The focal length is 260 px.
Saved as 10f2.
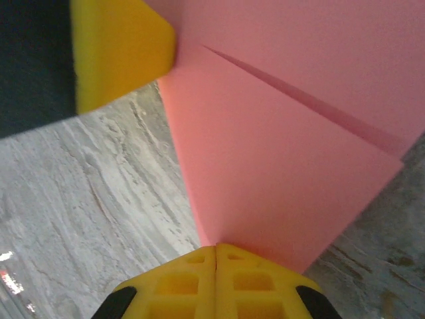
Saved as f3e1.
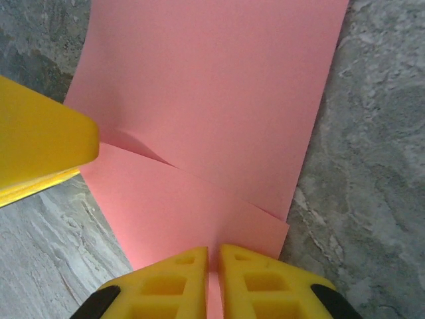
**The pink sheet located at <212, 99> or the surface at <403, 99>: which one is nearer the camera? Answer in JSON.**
{"value": "surface at <403, 99>"}

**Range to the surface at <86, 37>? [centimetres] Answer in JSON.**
{"value_cm": 11.1}

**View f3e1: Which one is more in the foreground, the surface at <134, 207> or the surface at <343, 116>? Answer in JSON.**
{"value": "surface at <343, 116>"}

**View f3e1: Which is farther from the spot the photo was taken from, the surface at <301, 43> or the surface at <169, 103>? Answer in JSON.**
{"value": "surface at <169, 103>"}

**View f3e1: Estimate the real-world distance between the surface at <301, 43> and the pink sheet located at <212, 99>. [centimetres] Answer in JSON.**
{"value_cm": 3.1}

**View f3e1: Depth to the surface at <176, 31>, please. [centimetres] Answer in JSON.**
{"value_cm": 8.9}

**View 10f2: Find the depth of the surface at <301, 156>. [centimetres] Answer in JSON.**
{"value_cm": 7.5}

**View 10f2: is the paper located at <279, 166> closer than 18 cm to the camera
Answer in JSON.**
{"value": true}

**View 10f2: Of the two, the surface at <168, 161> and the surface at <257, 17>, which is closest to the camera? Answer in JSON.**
{"value": "surface at <257, 17>"}

